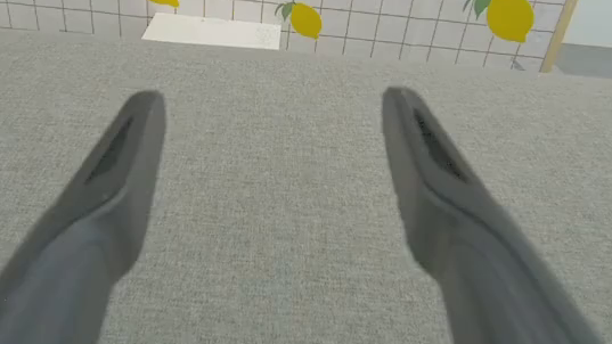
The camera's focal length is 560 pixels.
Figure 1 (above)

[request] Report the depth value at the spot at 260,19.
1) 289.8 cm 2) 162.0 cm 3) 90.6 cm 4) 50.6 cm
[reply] 3) 90.6 cm
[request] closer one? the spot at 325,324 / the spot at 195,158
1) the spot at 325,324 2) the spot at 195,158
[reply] 1) the spot at 325,324
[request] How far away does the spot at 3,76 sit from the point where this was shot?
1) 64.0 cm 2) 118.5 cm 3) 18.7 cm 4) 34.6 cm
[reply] 4) 34.6 cm
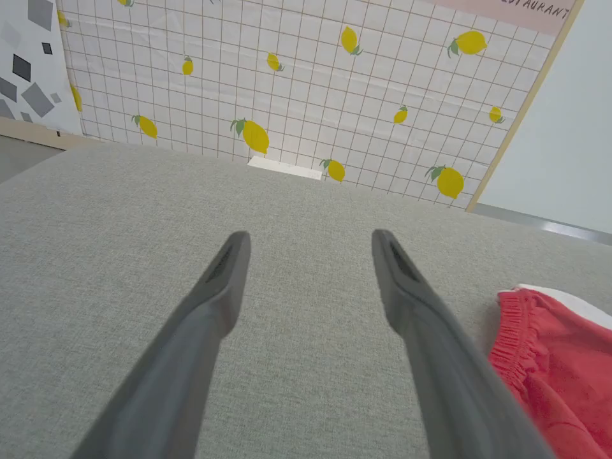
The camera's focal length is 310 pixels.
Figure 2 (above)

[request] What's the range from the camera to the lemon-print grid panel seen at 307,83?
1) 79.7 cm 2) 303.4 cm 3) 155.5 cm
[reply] 1) 79.7 cm
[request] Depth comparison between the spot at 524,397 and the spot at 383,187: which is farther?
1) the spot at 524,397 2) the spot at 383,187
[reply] 2) the spot at 383,187
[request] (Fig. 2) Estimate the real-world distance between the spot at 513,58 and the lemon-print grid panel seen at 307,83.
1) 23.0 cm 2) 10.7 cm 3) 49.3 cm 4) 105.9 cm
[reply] 3) 49.3 cm
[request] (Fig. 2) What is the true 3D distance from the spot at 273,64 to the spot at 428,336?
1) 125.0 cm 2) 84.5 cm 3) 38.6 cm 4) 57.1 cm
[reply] 2) 84.5 cm
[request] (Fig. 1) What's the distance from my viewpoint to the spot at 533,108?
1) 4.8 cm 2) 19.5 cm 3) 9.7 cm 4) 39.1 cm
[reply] 4) 39.1 cm
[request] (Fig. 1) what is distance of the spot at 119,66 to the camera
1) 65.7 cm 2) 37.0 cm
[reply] 2) 37.0 cm
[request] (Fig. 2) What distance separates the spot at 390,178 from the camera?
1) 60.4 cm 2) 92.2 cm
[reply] 2) 92.2 cm
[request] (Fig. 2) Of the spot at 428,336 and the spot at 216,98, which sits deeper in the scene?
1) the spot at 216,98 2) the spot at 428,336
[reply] 1) the spot at 216,98
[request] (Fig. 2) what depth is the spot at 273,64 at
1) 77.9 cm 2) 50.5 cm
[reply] 1) 77.9 cm
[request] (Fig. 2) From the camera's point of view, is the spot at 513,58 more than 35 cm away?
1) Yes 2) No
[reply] 1) Yes
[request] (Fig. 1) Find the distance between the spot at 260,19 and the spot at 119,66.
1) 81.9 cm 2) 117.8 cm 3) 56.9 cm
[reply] 3) 56.9 cm
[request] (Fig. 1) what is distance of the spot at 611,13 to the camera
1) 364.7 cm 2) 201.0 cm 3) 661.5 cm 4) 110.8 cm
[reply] 4) 110.8 cm
